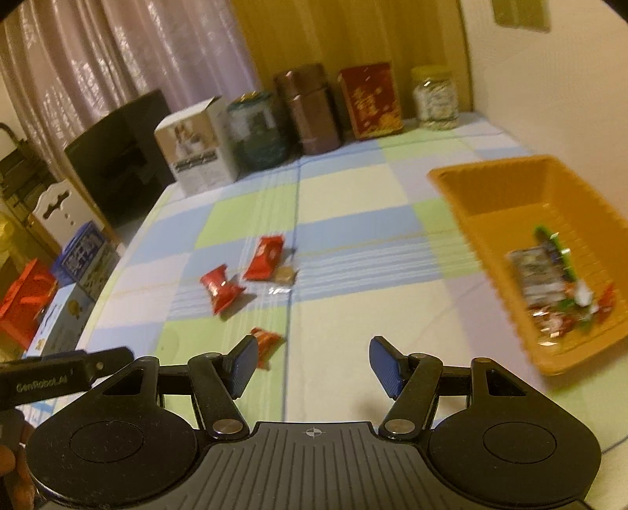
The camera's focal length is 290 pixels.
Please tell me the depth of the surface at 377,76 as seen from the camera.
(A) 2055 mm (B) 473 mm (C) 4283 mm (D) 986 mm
B
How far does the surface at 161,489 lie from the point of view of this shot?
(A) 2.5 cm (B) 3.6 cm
B
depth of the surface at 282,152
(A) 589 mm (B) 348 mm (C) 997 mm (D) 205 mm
A
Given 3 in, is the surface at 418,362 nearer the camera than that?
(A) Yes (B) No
B
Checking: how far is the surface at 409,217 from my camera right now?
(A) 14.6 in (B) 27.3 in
A
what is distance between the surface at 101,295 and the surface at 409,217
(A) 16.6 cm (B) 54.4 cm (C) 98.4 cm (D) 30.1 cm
B
